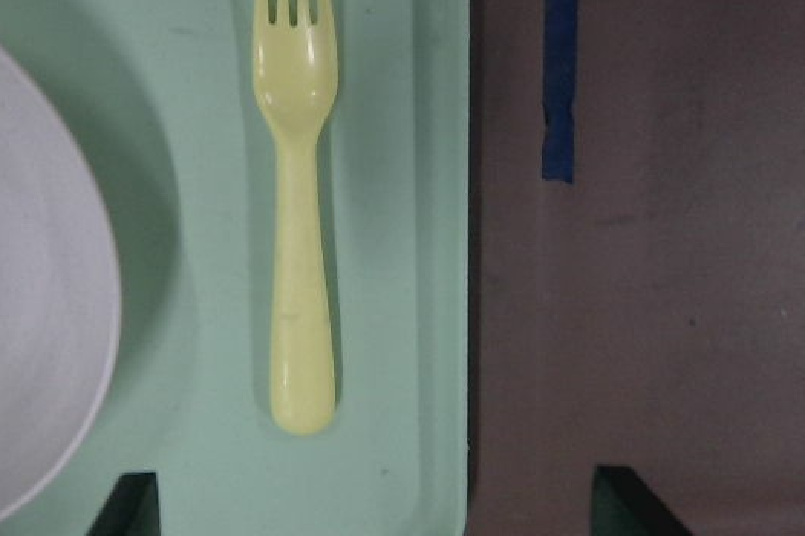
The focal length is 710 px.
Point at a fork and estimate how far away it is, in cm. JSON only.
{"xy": [296, 65], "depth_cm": 20.5}
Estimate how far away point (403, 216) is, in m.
0.226
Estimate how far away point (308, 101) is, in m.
0.208
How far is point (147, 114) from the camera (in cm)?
21.6
